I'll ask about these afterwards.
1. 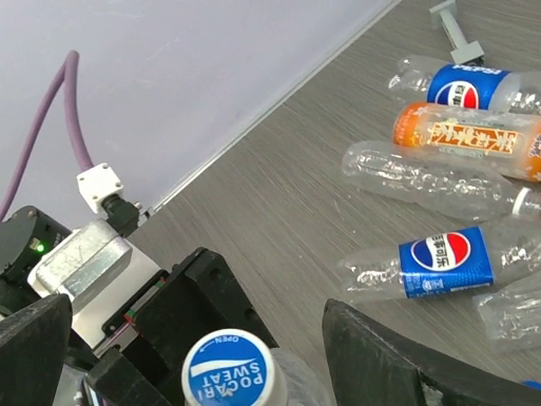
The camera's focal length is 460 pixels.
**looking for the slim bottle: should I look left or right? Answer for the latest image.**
Right.

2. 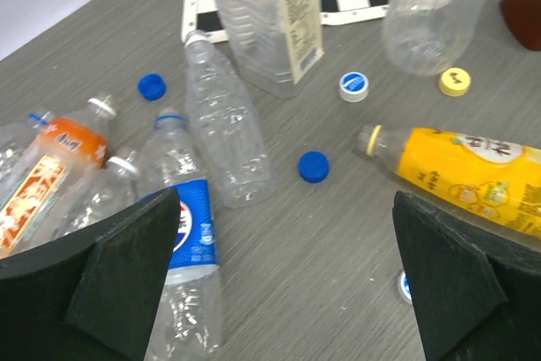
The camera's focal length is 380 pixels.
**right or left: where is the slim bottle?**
Left.

